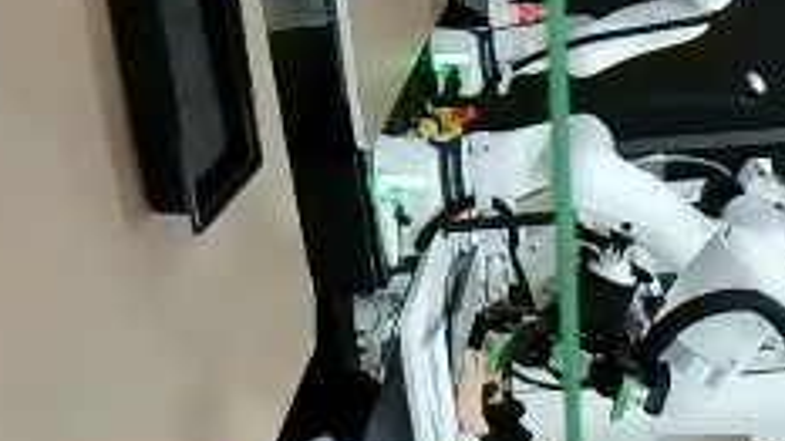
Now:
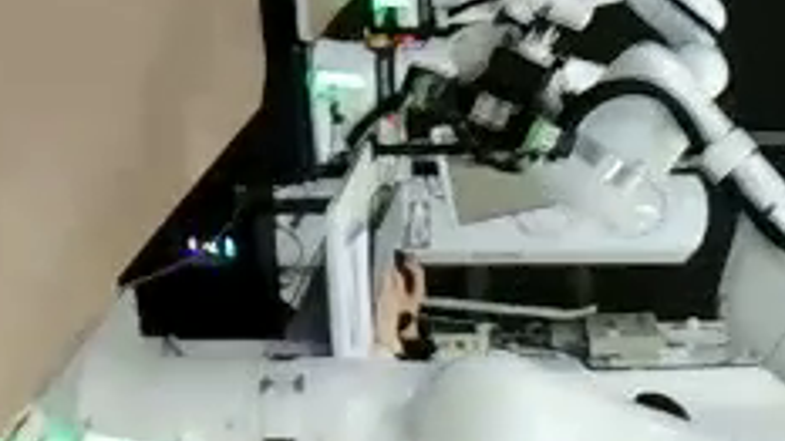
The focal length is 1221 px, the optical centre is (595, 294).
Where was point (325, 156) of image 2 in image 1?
[394, 260]
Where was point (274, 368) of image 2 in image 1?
out of view
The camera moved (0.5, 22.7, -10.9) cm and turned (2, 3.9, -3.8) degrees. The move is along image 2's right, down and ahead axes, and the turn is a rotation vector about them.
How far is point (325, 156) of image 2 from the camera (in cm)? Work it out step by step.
In image 1: (394, 260)
Lens distortion: small
Without the rotation = (394, 260) rotated by (-2, -3.9, 3.8) degrees = (309, 286)
Shift in y = 286 - 156 = 130 px
Pixels from centre = 286 - 294 = -8 px
Depth = (focal length * move down - pixels from centre * move ahead) / shift = (1221 * 22.7 - (-8) * (-10.9)) / 130 = (27716.7 - 87.2) / 130 = 27629.5 / 130 = 212.5 cm
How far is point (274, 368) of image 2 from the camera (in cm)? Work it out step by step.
In image 1: out of view, so can't triangulate
Depth: about 97.9 cm
